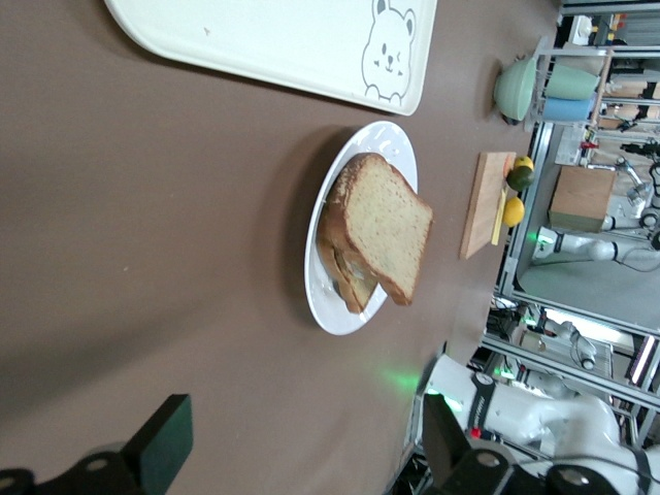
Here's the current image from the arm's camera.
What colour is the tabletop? Brown
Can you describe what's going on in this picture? The view is turned on its side and shows a brown tabletop with slices of bread on a round plate, next to a pale tray with a bear drawing on it. Further along the table are a wooden board, some fruit and a rack holding dishes. White robot arms and metal frames fill the background, and dark gripper fingers reach in from the edge.
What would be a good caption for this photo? Sliced bread waits on a table in a robotics workspace.
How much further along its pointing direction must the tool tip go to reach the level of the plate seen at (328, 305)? 24.9 centimetres.
